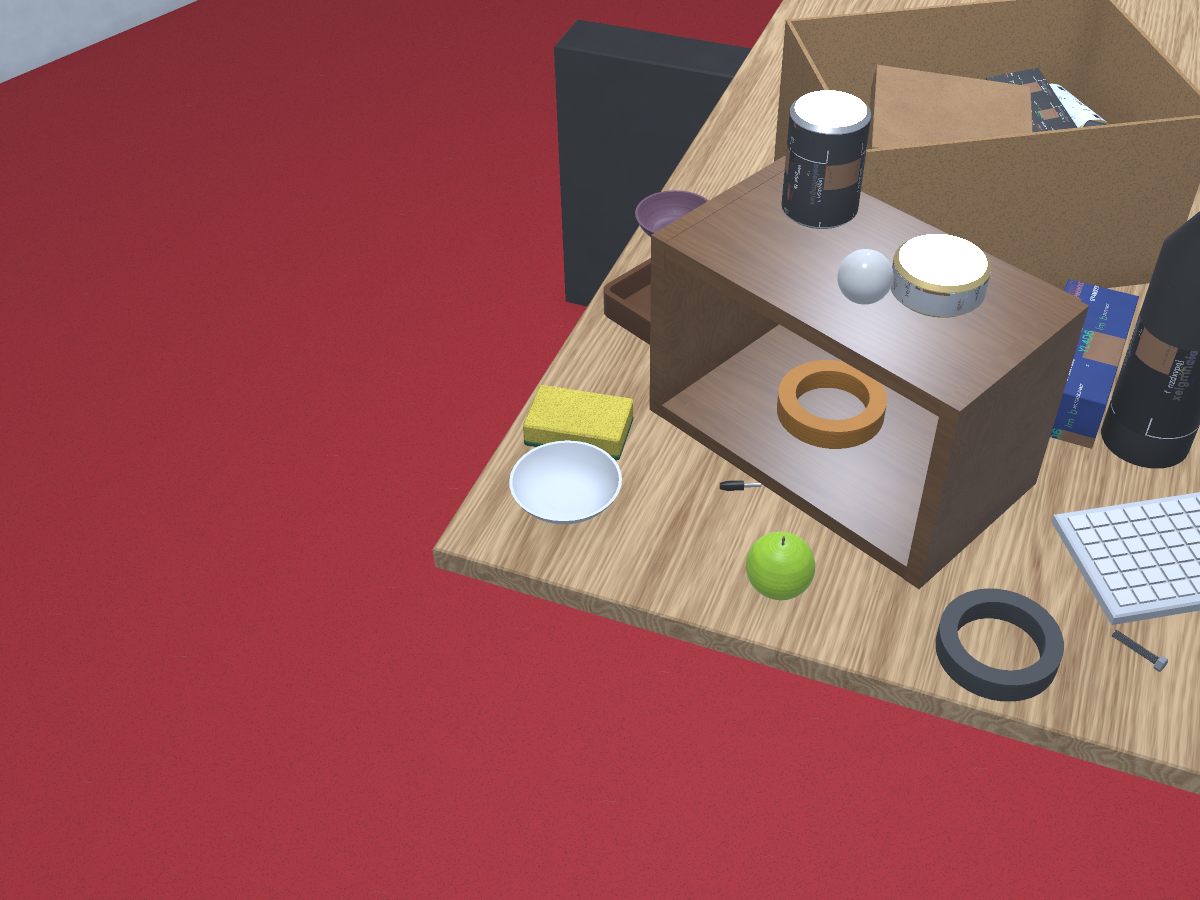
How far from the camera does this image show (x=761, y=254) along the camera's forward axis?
4.116 ft

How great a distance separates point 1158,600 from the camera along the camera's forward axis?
4.004ft

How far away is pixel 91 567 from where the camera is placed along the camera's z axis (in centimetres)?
248.6

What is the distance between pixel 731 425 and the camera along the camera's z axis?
1.392 m

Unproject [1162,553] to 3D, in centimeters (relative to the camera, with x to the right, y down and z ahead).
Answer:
(52.7, 9.7, 125.7)

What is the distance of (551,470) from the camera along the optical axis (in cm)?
136.4

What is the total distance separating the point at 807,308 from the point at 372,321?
193.2 cm

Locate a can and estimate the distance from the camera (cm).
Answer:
(825, 158), 122.4 cm

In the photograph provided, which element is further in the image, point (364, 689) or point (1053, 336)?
point (364, 689)

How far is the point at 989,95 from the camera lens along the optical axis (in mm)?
1546

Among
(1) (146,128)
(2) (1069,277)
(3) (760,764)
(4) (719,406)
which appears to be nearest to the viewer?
(4) (719,406)

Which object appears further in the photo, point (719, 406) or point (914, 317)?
point (719, 406)

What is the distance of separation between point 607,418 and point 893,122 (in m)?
0.482

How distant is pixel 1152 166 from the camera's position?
1.459 meters

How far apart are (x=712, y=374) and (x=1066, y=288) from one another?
40.3 cm

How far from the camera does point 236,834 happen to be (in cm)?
208.6

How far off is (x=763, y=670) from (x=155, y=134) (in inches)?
90.63

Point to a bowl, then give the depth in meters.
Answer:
(565, 482), 1.356 meters

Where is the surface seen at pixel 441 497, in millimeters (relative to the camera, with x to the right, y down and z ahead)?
(-307, 92, 2598)
